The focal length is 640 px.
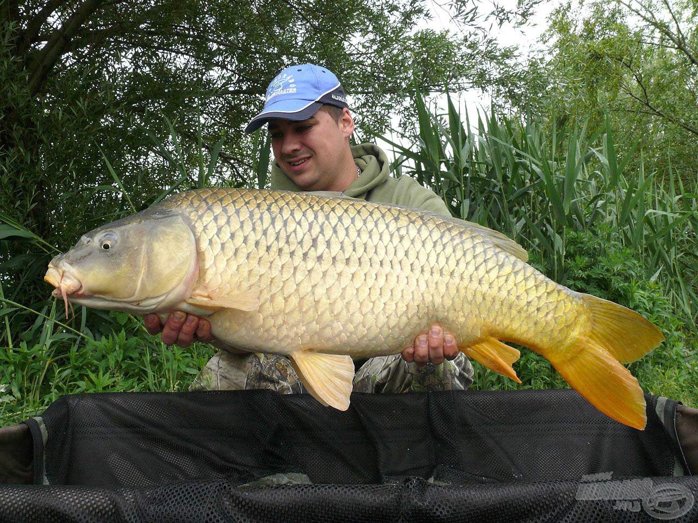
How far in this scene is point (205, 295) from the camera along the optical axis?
4.07ft

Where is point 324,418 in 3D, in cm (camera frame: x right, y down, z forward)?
(-6, 37, 150)

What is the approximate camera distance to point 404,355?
1414 millimetres

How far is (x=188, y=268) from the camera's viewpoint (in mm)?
1236

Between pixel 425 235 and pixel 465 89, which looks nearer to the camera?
pixel 425 235

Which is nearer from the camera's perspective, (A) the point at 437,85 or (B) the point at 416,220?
(B) the point at 416,220

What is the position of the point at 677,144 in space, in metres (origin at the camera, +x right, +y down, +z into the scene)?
(4.59, -1.64, 8.91)

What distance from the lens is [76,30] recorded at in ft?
9.98

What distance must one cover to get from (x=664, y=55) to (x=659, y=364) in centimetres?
847

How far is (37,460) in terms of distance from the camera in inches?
50.3

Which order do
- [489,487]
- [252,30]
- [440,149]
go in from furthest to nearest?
1. [252,30]
2. [440,149]
3. [489,487]

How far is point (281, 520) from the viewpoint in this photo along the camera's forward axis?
96 cm

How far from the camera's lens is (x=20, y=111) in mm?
2617

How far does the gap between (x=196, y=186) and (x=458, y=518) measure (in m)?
2.29

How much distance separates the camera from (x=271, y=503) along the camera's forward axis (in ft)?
3.15

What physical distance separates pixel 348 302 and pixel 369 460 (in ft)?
1.55

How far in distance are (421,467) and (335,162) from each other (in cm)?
98

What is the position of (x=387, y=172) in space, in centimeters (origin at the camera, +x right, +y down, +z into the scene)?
(13, -29, 211)

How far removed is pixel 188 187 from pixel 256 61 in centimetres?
110

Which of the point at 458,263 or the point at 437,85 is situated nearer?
the point at 458,263

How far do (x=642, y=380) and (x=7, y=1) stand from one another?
9.72 feet

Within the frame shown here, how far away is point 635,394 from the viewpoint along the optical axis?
1.24 m

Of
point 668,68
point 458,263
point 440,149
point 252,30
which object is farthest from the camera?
point 668,68
